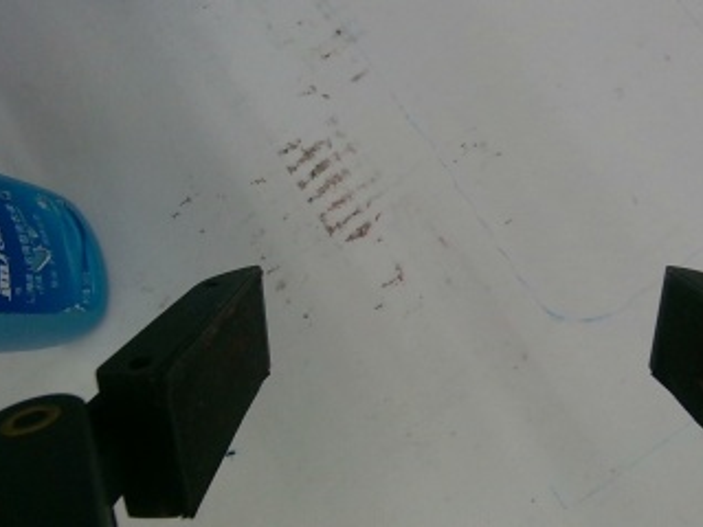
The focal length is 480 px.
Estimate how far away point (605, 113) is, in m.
0.283
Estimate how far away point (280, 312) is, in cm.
27.2
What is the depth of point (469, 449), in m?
0.262
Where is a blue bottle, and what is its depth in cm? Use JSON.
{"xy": [29, 295], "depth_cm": 21.4}
